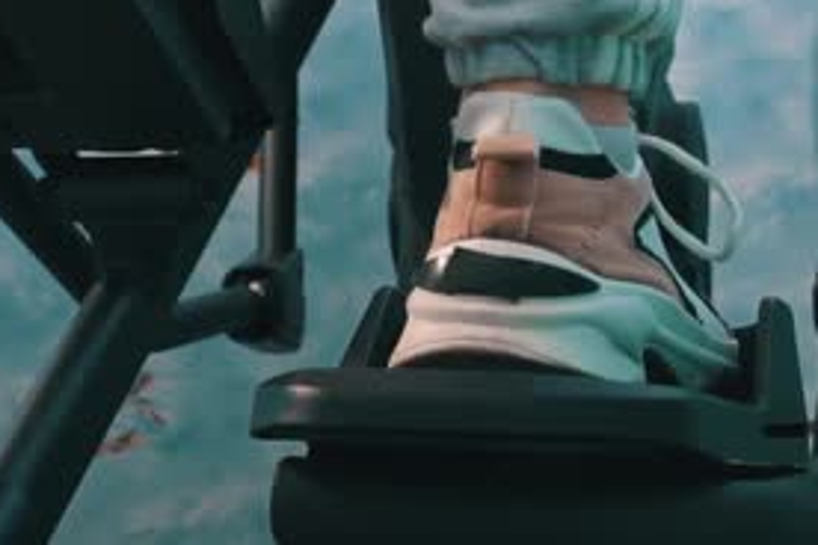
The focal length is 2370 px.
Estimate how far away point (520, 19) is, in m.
1.04
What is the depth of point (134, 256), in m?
1.40
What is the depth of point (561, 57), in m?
1.05
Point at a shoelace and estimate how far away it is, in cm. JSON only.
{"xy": [718, 188], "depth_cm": 116.9}
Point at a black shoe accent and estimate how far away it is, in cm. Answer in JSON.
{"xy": [499, 276], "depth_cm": 99.8}
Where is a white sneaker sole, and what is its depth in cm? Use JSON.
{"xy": [567, 327], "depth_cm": 98.7}
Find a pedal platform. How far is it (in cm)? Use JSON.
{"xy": [543, 407], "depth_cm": 94.1}
